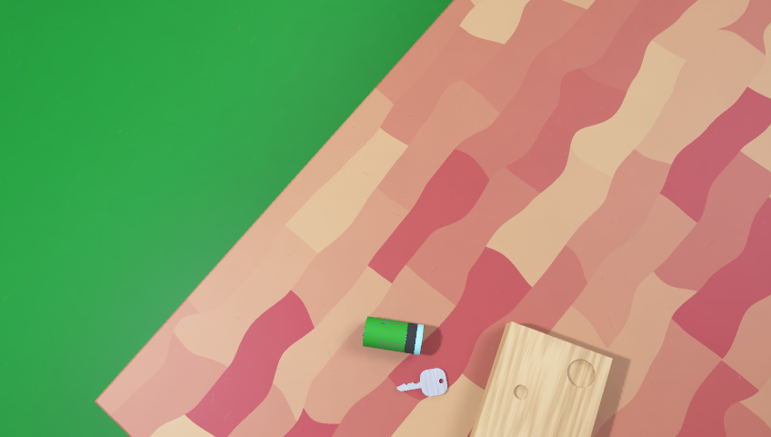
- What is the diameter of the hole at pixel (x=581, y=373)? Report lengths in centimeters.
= 2
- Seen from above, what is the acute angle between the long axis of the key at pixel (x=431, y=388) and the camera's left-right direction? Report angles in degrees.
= 9
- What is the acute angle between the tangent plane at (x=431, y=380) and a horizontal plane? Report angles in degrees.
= 0
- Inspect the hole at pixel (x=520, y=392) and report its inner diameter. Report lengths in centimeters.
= 1
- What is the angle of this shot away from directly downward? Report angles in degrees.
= 14
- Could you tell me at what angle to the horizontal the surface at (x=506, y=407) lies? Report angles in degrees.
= 0
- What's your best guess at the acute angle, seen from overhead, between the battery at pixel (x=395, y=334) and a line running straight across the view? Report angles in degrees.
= 9
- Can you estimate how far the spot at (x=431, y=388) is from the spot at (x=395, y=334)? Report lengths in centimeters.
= 6
